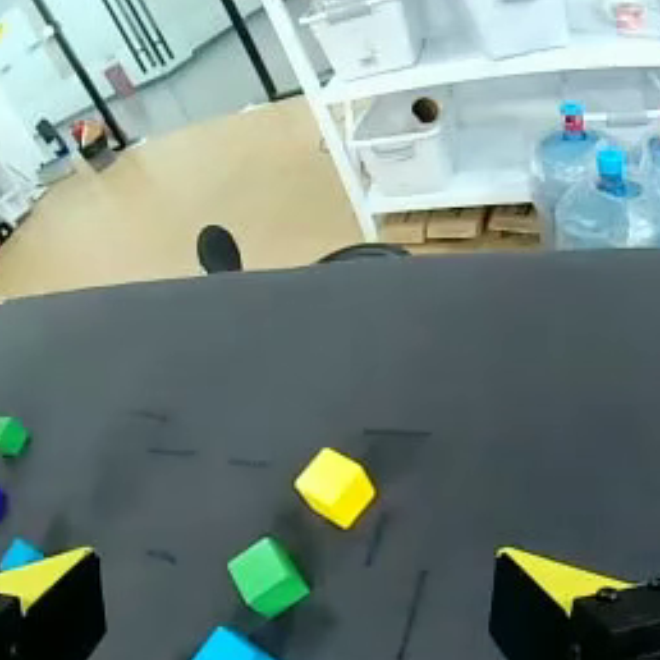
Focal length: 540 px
How wide do my fingers need to spread to hold the yellow cube at (336, 487)?
1. 69 mm 2. 42 mm
Answer: 2
how far apart the yellow cube at (336, 487) and the green cube at (267, 579)
1. 36 mm 2. 64 mm
Answer: 2
Guess how far the yellow cube at (336, 487) is from the lens.
1. 298 mm 2. 194 mm
Answer: 1
